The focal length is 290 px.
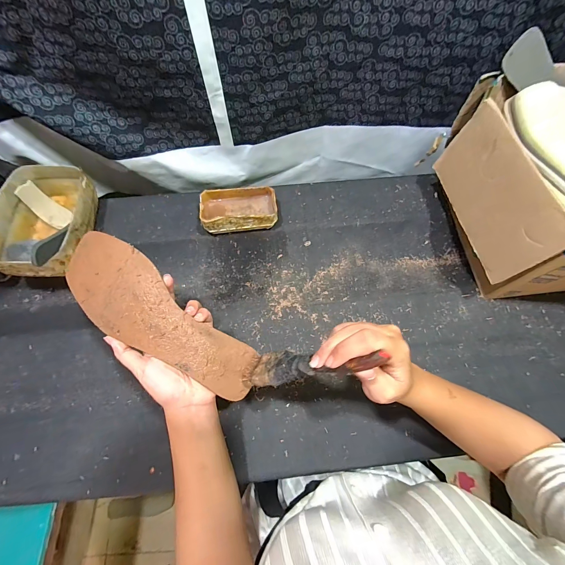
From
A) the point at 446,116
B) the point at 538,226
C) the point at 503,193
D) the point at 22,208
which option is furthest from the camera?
the point at 446,116

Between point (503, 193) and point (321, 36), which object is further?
point (321, 36)

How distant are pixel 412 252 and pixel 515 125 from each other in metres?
0.224

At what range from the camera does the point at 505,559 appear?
0.628ft

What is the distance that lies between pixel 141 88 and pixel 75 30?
0.106m

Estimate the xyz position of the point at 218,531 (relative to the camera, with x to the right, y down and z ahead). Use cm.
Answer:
(-6.7, 25.8, 29.6)

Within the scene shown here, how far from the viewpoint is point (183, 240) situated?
1.646ft

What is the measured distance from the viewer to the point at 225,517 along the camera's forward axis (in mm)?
303

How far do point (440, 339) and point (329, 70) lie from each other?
1.720 ft

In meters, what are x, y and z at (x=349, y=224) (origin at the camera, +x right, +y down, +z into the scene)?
(0.120, -0.105, 0.514)

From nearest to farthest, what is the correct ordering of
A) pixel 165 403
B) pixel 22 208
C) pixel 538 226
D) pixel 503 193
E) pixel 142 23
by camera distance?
pixel 165 403 → pixel 538 226 → pixel 503 193 → pixel 142 23 → pixel 22 208

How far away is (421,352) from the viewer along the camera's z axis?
43.2 centimetres

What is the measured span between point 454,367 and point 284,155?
1.886ft

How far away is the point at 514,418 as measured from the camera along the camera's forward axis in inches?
12.27

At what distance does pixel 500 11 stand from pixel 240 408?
2.436 feet

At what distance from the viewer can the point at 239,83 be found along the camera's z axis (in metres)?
0.515

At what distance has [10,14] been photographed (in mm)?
413

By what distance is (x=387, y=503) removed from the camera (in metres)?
0.252

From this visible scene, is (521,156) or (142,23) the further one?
(142,23)

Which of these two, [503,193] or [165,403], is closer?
[165,403]

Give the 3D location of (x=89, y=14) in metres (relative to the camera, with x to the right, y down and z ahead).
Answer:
(-0.271, -0.377, 0.402)

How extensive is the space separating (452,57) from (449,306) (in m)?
0.456

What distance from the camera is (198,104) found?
0.544 m
